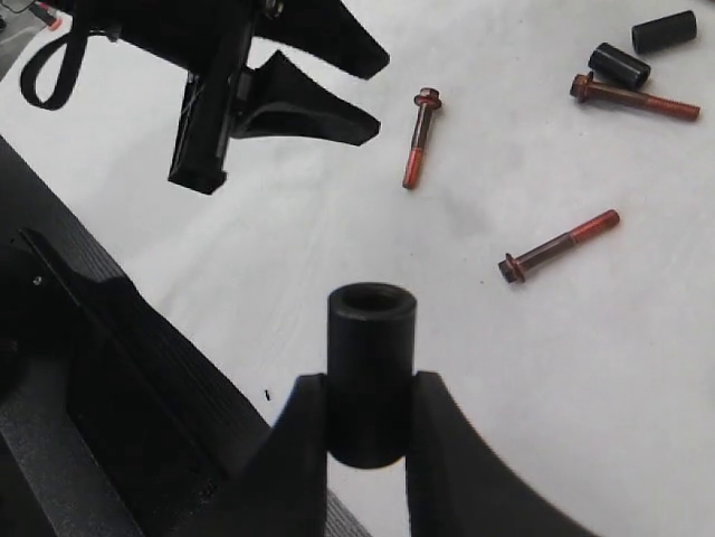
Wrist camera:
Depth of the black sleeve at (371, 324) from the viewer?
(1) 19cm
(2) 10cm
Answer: 2
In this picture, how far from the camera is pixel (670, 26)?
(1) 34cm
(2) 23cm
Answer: 1
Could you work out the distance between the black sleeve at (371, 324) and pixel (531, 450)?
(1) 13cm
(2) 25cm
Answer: 2
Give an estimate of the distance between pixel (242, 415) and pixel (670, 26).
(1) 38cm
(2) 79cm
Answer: 1
